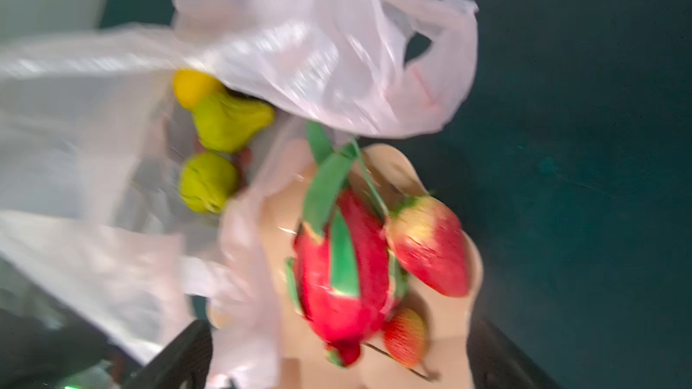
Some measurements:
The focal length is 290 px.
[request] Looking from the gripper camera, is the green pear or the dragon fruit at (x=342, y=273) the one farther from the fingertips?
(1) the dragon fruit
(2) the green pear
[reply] 2
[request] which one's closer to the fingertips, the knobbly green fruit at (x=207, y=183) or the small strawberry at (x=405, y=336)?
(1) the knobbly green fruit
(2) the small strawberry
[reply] 2
